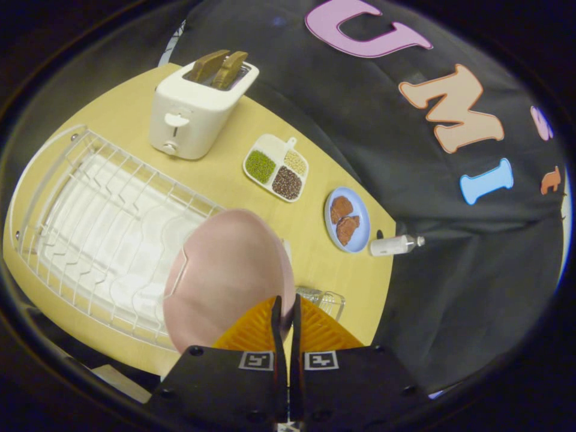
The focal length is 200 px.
[request] How much is the distance from the spot at (274, 167) to the spot at (217, 170) (inches)? A rough figure will do.
[reply] about 6 inches
[request] How much is the distance from the spot at (385, 204) to the spot at (359, 325) (inches)? A rough figure will do.
[reply] about 24 inches
[request] How much is the distance from the spot at (395, 330) to the spot at (419, 130) (inches)? A rough figure will do.
[reply] about 44 inches
